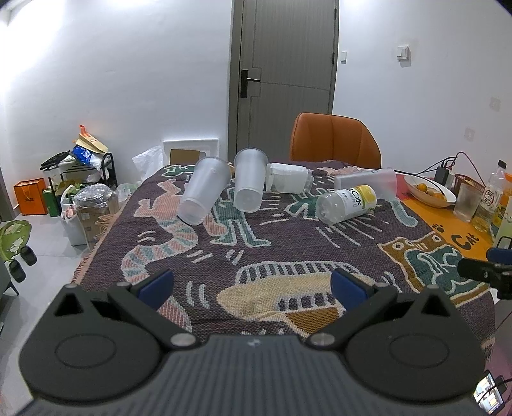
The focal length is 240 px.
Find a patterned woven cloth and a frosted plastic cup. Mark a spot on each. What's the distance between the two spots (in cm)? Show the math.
Patterned woven cloth: at (253, 273), depth ≈ 32.0 cm
Frosted plastic cup: at (210, 178), depth ≈ 44.4 cm
Gap across the image ≈ 17.0 cm
Depth gap = 44.4 − 32.0 = 12.4 cm
Straight-line distance = √(gap across the image² + depth gap²) = √(17.0² + 12.4²) = 21.0 cm
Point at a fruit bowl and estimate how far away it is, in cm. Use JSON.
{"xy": [452, 197], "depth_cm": 57.3}
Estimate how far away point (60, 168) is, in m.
1.463
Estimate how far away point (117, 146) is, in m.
1.691
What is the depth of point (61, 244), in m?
1.377
